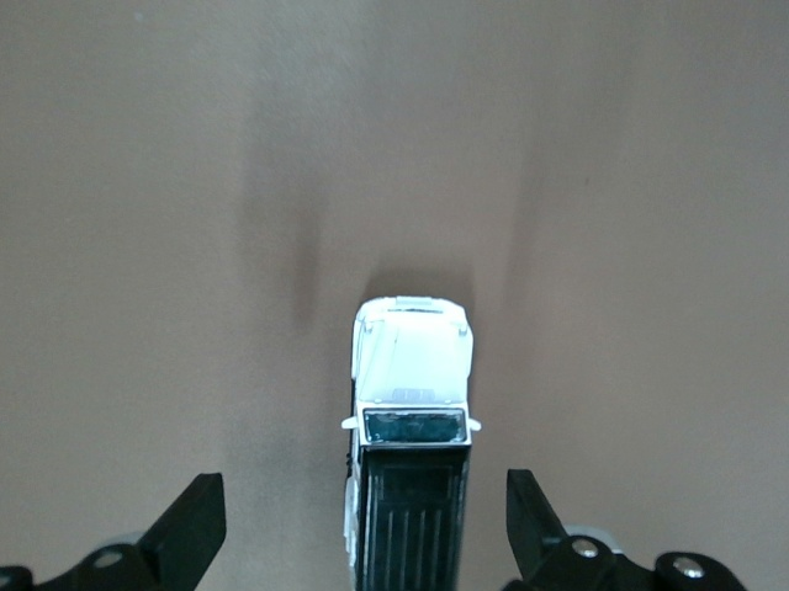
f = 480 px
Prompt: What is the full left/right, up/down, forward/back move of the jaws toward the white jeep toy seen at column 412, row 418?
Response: Estimate: 0.6 in right, 0.5 in up and 1.2 in forward.

